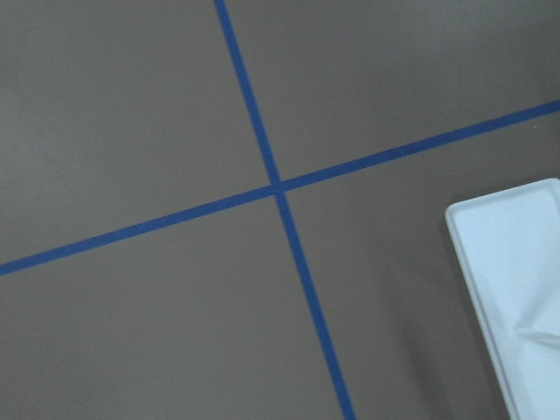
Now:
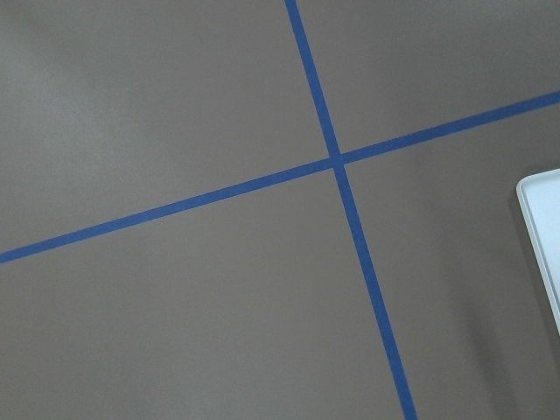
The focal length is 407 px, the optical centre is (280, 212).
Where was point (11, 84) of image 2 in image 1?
out of view
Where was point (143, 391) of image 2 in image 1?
out of view
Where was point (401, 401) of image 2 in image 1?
out of view
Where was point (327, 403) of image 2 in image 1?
out of view
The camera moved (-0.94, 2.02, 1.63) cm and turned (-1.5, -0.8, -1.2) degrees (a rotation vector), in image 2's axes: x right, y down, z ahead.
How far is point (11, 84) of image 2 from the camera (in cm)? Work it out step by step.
Same point in image 1: out of view, so can't triangulate
Estimated depth ≈ 42.3 cm
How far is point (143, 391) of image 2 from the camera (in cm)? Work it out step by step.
Same point in image 1: out of view, so can't triangulate
Estimated depth ≈ 37.0 cm
